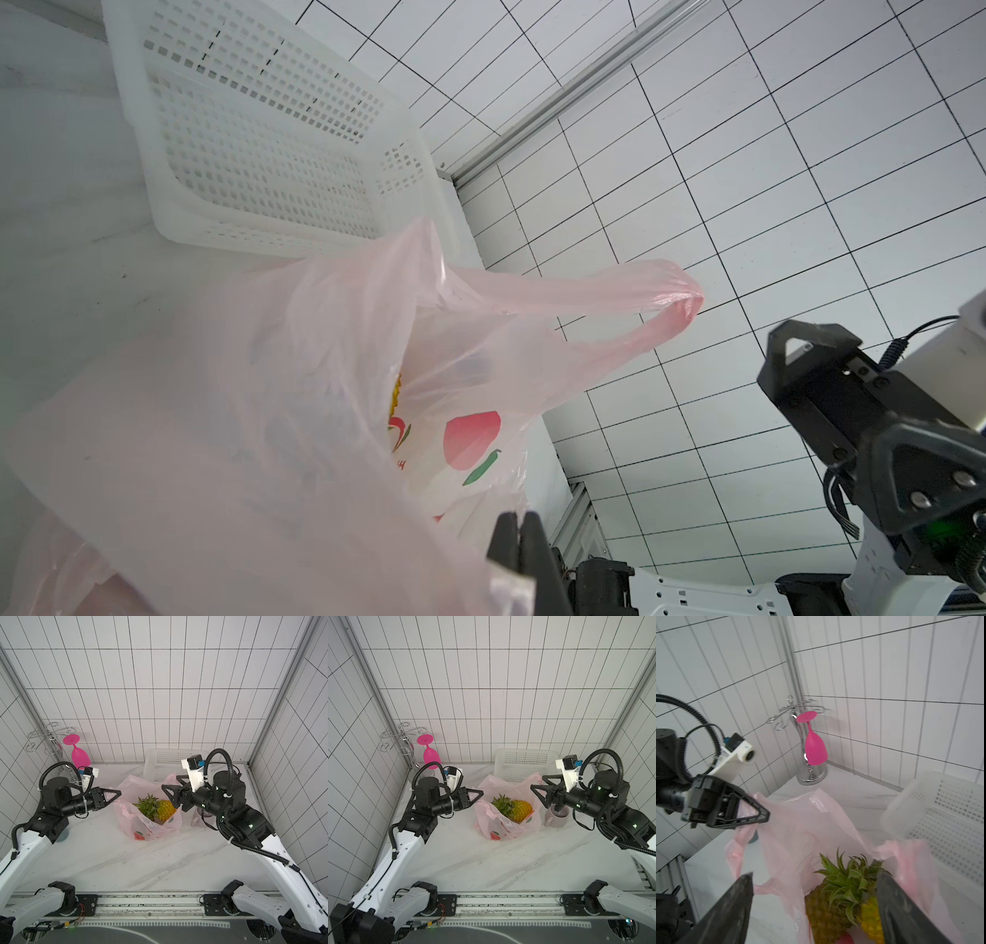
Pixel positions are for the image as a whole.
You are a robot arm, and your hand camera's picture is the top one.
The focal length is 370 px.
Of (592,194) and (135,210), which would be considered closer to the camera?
(135,210)

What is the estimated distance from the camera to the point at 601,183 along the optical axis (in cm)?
76.1

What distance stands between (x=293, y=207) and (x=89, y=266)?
0.207 meters

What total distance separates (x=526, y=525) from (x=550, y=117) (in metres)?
0.840

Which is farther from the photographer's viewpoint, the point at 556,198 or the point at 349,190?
the point at 556,198

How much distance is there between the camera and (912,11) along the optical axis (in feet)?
1.711

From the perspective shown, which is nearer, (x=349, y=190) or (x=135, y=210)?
(x=135, y=210)

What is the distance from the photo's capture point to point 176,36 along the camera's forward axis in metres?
0.395

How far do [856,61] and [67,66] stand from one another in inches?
37.92

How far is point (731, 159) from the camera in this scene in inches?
25.35

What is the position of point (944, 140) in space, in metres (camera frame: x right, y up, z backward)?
(0.649, 0.226, -0.506)

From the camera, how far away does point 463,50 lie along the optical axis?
586 mm

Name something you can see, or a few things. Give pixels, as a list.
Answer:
- free handle (666, 295)

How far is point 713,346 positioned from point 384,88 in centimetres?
67.7

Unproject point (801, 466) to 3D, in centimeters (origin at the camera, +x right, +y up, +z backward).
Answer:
(52.5, -25.1, -60.2)

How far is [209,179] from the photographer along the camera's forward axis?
405mm

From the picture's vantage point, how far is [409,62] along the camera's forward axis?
571 millimetres

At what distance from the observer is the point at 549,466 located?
0.732 m
